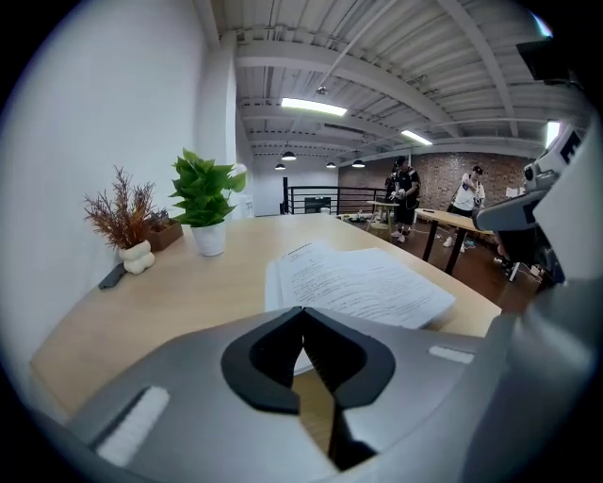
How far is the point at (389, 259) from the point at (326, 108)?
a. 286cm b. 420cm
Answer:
a. 286cm
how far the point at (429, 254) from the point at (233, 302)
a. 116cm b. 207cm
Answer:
b. 207cm
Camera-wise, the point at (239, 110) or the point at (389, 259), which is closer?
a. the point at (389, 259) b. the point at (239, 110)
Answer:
a. the point at (389, 259)
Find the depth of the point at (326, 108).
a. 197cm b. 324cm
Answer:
a. 197cm
